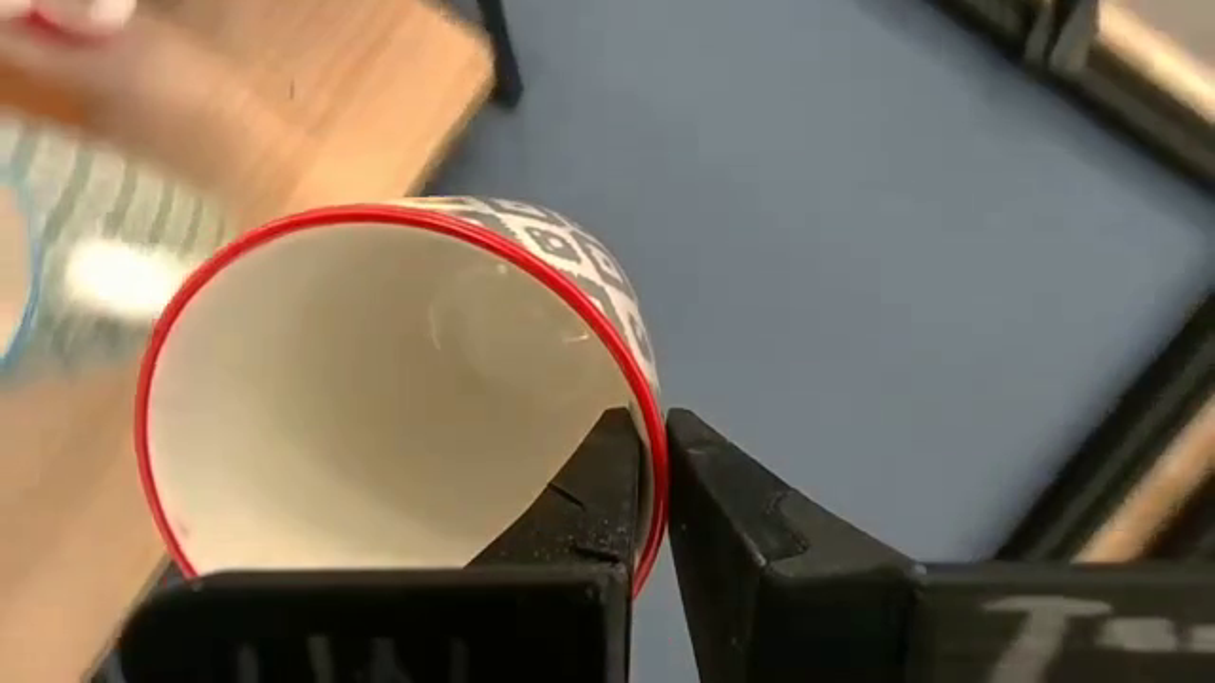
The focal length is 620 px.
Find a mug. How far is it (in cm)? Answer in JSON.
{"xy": [399, 348], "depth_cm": 14.0}
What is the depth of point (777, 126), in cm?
29.5
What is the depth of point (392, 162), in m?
0.272
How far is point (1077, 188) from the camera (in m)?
0.281
